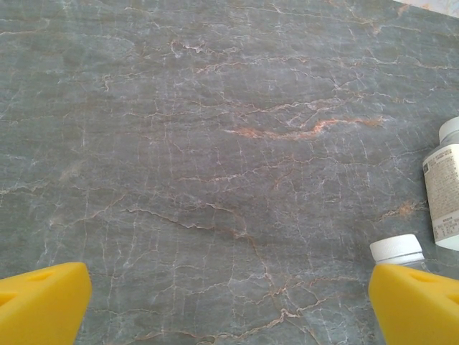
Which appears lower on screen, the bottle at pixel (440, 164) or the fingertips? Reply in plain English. In the shot, the fingertips appear lower than the bottle at pixel (440, 164).
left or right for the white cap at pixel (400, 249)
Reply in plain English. It's right for the white cap at pixel (400, 249).
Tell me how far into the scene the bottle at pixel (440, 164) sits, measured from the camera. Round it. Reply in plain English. It's about 10 in away.
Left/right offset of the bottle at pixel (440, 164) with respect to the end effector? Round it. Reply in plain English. 7 in to the right.
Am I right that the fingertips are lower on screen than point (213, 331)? No.
